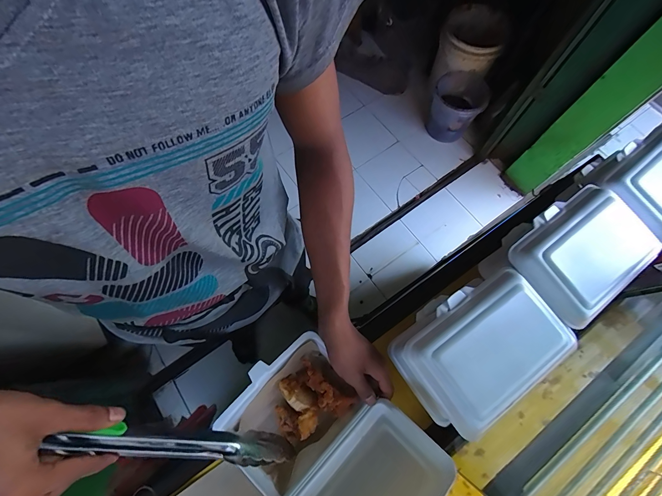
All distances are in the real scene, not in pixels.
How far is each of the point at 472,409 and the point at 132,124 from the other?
393 millimetres

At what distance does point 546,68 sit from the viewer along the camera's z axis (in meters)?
1.12

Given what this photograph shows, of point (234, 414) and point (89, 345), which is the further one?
point (89, 345)

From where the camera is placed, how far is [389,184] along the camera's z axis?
4.974ft

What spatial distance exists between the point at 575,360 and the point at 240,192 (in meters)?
0.53

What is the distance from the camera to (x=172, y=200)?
209 mm

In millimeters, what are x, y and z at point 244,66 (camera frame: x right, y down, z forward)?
(-49, -104, 176)

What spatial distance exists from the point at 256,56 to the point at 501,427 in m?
0.52

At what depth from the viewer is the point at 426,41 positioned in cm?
147.6

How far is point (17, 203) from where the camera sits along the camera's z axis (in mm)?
158

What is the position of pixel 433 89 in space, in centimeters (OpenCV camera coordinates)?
(46.4, -71.5, 139.7)

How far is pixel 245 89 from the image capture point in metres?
0.18

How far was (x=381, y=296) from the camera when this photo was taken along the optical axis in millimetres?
1345

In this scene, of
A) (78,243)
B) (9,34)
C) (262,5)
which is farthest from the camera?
(78,243)

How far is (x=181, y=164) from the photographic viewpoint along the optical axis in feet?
0.62

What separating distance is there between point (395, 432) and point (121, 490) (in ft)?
1.47

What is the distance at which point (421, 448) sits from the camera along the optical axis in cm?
36.8

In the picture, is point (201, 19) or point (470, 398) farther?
point (470, 398)

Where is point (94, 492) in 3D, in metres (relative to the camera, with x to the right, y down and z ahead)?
(-0.441, 0.458, 0.578)

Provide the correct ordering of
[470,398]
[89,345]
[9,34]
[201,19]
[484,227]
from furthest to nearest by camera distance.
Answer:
[484,227]
[89,345]
[470,398]
[201,19]
[9,34]

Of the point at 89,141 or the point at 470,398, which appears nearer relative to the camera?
the point at 89,141

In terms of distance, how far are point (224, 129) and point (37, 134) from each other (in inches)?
3.42

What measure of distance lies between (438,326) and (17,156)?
1.275 ft
